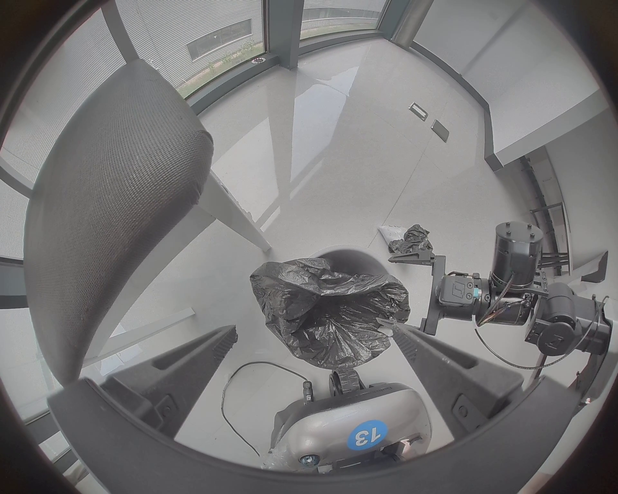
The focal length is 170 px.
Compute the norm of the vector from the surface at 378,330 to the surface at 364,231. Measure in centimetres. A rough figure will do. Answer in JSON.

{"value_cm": 35}

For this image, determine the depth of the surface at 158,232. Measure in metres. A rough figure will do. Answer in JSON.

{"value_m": 0.08}

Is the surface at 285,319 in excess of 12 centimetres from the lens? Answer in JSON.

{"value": true}

